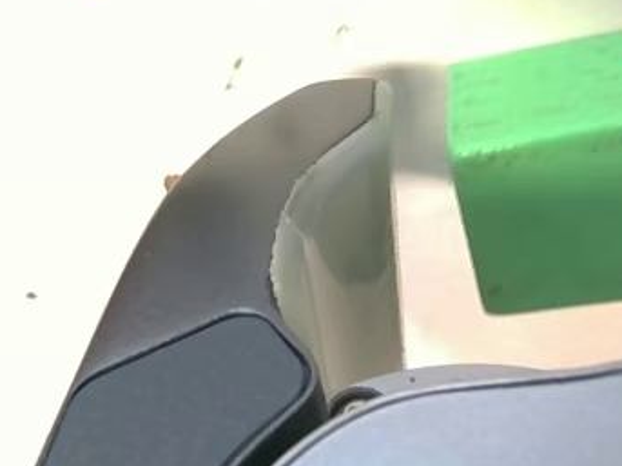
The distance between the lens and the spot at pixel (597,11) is 14 cm.
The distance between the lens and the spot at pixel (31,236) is 20 cm.
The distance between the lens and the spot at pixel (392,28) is 15 cm.
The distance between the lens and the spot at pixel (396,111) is 16 cm.
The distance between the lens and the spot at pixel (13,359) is 24 cm.
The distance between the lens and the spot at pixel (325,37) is 16 cm.
